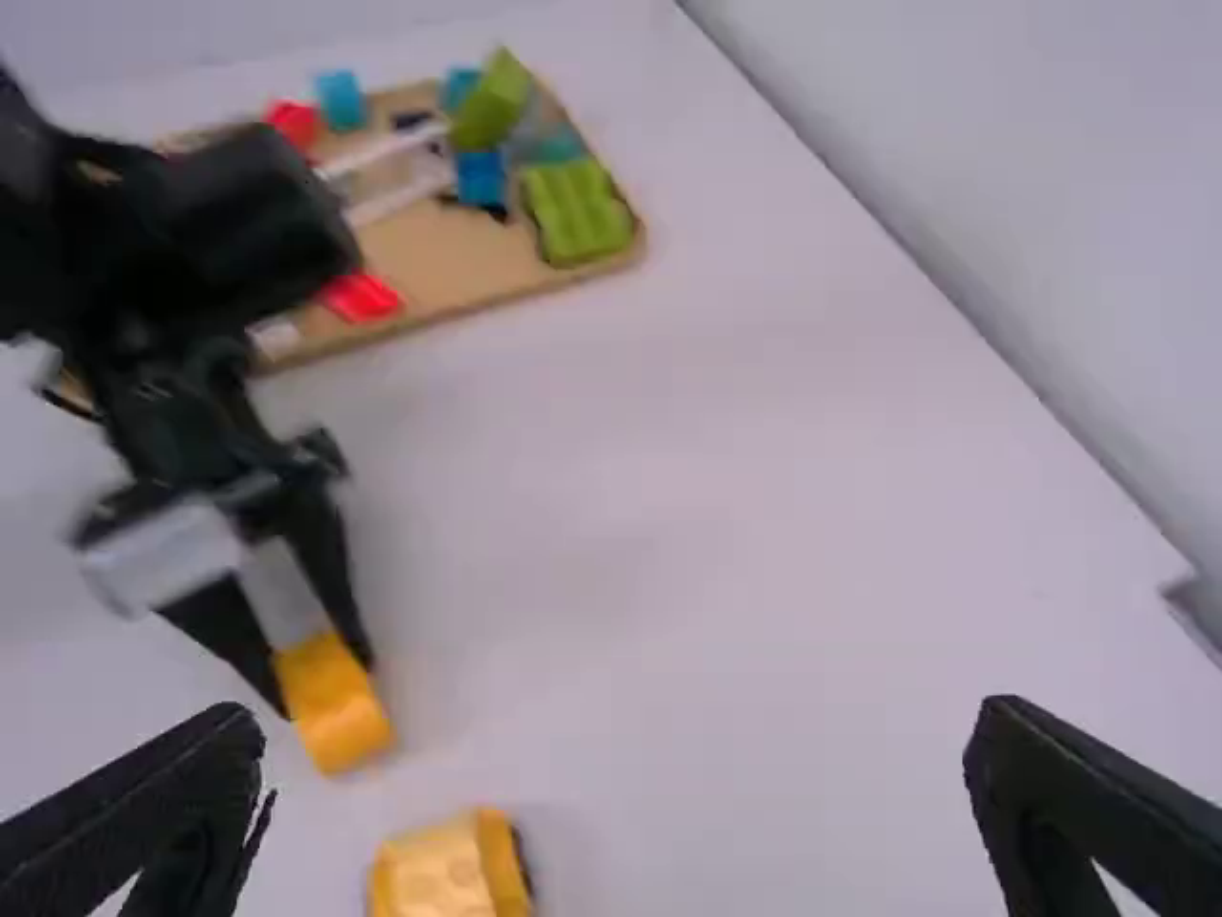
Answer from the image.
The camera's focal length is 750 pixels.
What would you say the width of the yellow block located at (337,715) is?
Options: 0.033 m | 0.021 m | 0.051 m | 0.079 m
0.033 m
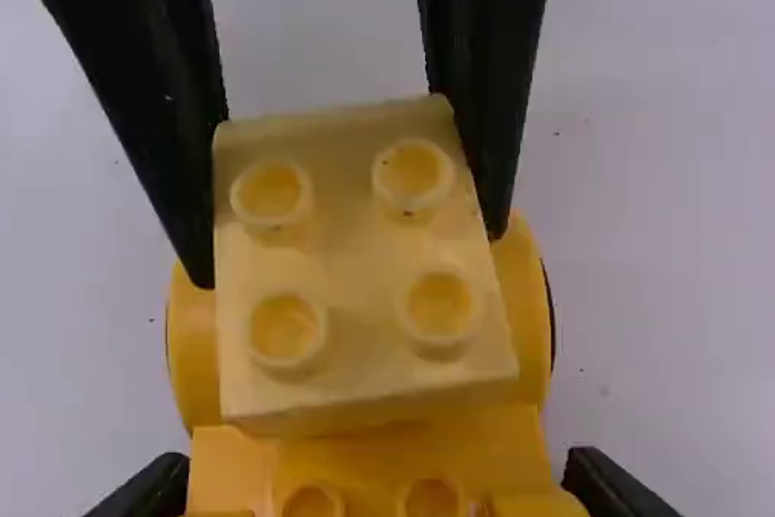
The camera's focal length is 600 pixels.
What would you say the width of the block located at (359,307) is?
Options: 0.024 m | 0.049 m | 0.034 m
0.034 m
